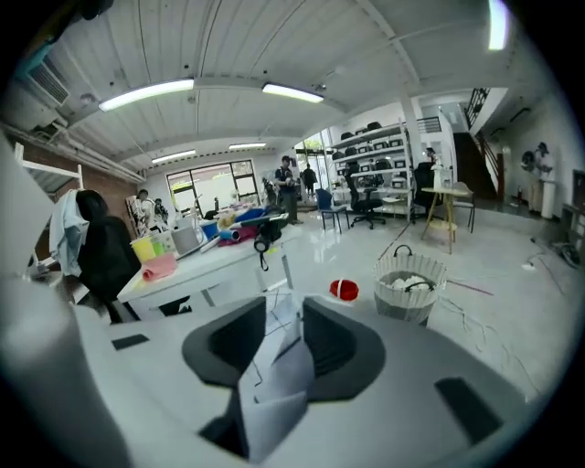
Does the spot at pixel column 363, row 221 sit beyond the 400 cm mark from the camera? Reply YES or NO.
NO
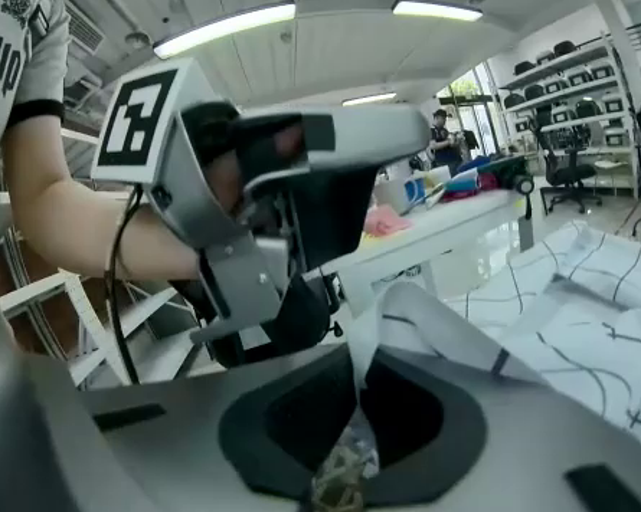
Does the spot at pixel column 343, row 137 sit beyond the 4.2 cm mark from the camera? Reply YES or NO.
YES
